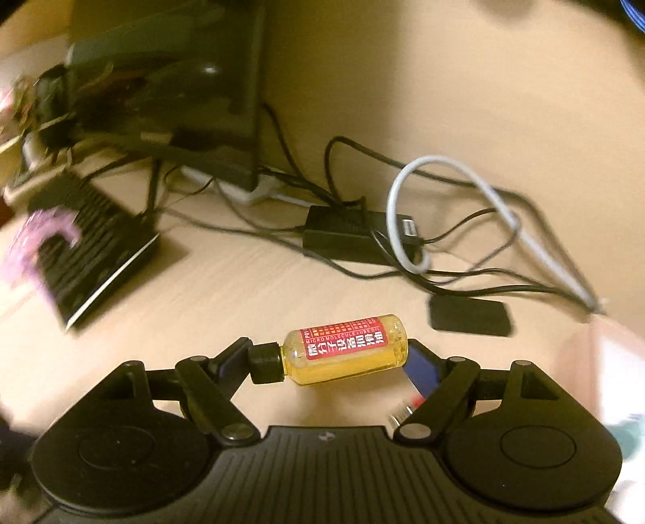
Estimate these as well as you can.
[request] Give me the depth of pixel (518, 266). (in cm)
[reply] 26.9
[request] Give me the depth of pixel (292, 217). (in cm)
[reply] 35.2
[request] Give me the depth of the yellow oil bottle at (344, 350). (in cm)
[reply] 11.2
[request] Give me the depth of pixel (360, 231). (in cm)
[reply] 28.3
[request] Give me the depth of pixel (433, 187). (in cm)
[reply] 28.7
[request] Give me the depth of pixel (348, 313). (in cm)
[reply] 25.1
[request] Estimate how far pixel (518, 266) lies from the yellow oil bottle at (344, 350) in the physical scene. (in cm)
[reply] 25.3
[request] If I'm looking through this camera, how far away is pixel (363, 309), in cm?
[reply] 25.4
